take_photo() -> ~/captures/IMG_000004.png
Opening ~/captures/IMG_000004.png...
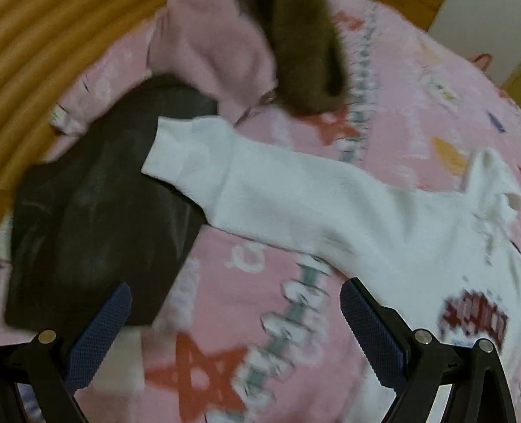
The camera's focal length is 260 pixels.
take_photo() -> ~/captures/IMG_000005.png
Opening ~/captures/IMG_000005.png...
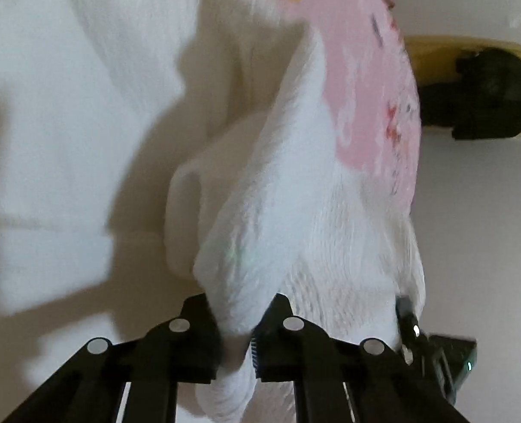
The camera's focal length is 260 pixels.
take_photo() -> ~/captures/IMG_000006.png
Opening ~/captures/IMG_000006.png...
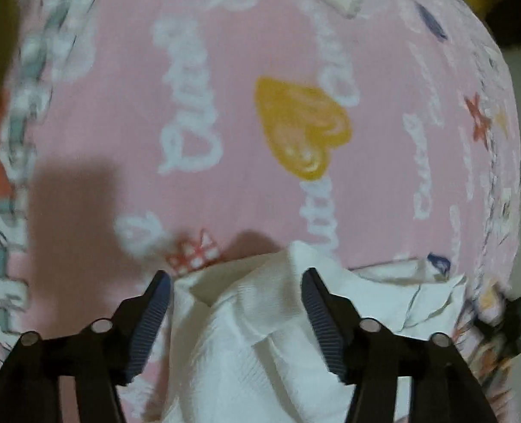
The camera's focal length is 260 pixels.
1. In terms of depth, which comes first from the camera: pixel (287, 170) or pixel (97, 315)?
Pixel (97, 315)
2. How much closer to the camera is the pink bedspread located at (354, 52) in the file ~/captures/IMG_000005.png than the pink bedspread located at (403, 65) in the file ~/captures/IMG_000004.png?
11.4in
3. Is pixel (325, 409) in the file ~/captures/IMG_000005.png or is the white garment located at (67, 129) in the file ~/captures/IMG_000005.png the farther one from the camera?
The white garment located at (67, 129) in the file ~/captures/IMG_000005.png
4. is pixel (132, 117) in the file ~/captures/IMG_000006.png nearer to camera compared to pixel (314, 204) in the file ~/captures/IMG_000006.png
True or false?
True
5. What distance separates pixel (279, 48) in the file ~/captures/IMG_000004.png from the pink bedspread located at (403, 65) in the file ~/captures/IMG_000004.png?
21.9in
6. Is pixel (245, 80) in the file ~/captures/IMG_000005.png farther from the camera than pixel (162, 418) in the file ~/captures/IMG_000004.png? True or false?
False
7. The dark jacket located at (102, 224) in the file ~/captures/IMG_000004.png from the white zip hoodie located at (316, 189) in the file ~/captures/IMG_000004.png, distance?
13.5in
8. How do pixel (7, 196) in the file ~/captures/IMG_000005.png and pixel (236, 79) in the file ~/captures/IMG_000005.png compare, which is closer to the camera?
Pixel (7, 196) in the file ~/captures/IMG_000005.png
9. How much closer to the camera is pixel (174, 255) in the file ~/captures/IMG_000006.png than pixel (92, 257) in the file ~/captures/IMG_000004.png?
2.4in
